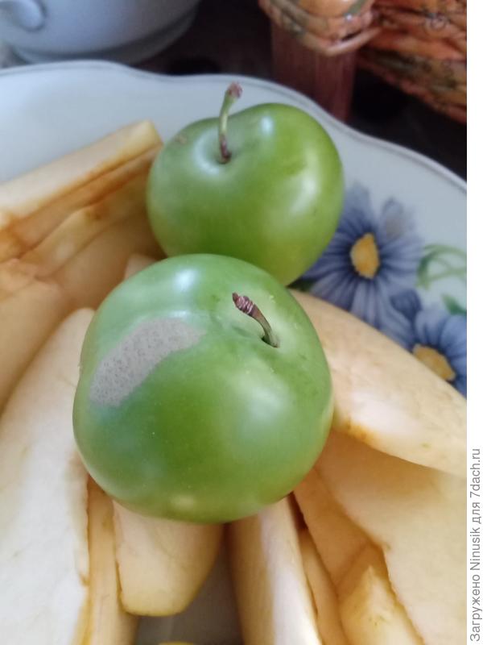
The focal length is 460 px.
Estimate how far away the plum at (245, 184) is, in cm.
11.2
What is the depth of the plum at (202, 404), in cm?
8.4
